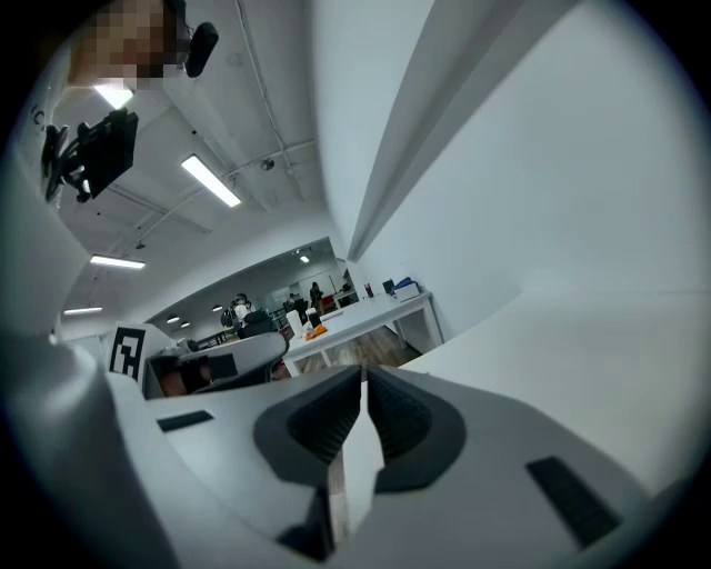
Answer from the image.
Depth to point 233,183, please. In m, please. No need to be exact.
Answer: 2.10 metres
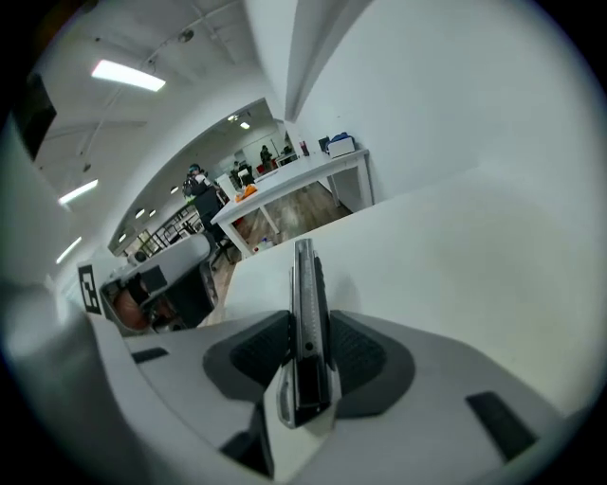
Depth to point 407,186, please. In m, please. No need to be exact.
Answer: 0.51 metres
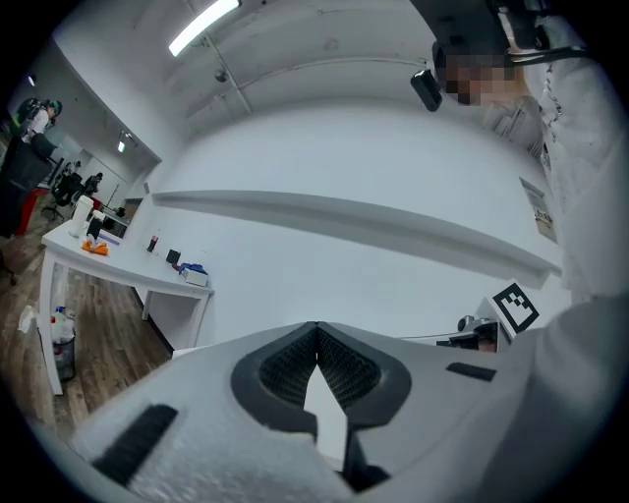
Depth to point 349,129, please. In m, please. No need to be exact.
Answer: 1.02 metres
